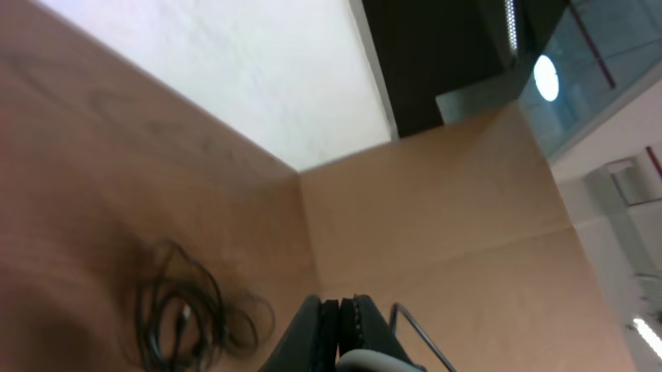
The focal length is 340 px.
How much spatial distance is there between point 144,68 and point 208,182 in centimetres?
22.8

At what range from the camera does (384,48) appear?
71.2cm

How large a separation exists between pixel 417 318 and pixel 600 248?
229.8 centimetres

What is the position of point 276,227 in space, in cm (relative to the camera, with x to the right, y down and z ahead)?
(-15.6, 10.9, 91.7)

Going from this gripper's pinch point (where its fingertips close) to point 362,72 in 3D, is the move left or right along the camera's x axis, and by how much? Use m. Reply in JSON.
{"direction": "right", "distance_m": 0.066}

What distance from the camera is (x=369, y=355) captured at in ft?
0.20

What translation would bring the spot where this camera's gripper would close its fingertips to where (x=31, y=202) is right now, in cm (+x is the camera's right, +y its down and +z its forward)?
(-30.9, -1.9, 24.5)

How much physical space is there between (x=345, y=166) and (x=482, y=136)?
454 millimetres

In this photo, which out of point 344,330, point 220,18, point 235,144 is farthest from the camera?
point 235,144

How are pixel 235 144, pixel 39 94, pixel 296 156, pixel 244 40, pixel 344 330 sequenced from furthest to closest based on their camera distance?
pixel 296 156
pixel 235 144
pixel 244 40
pixel 39 94
pixel 344 330

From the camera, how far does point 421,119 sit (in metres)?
1.08

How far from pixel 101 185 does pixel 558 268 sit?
3.516 ft

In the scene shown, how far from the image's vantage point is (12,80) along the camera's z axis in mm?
360

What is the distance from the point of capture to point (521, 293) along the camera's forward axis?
94.2cm

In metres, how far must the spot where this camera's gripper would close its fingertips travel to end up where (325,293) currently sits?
1.06

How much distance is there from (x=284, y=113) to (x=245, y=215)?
0.27 metres

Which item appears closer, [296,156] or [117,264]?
[117,264]

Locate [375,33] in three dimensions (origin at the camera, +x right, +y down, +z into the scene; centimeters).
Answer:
(8.4, -30.8, 66.7)

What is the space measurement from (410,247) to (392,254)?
0.06 m

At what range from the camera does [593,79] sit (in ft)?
7.51

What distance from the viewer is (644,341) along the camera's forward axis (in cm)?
231.0

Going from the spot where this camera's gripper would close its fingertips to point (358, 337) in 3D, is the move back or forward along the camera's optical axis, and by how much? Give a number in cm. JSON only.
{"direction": "back", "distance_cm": 2.5}

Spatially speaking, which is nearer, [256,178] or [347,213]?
[256,178]

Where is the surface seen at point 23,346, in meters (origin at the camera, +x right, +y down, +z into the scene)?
(-0.278, 0.142, 0.298)

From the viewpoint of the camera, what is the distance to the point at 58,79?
0.41m

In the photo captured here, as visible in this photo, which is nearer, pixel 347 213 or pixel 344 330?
pixel 344 330

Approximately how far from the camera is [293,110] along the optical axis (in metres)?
0.84
